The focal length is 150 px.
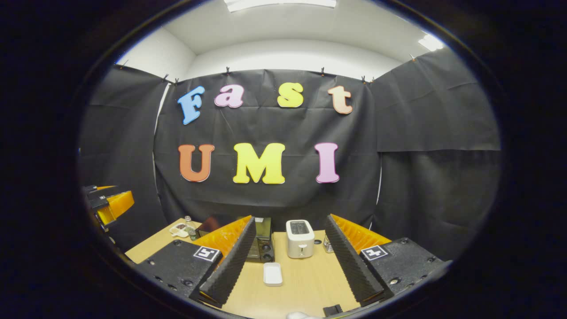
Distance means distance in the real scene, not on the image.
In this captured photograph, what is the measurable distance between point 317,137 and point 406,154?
24.38 inches

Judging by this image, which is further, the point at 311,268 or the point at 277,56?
the point at 277,56

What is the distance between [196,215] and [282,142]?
0.870 m

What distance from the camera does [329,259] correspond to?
50.3 cm

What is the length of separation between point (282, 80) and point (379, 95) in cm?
83.2

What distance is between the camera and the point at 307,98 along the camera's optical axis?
0.970 metres

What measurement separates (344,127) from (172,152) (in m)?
1.301

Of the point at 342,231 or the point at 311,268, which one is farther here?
the point at 311,268

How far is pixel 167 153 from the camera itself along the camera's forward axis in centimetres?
80.5

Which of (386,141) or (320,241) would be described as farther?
(386,141)

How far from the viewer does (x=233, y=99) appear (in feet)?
3.082

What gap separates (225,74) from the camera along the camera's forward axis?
3.005 feet

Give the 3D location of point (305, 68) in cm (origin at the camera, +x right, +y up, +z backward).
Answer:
(18.6, 97.1, -100.5)

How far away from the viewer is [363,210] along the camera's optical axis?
2.858ft

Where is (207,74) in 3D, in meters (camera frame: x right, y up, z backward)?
(-0.720, 0.934, -0.912)

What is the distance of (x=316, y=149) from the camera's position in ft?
3.021

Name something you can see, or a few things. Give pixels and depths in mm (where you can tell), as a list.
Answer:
- small glass (327, 243)
- table (305, 283)
- shallow white dish (273, 274)
- white toaster (300, 239): 518 mm

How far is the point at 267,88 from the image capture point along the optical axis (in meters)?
0.953
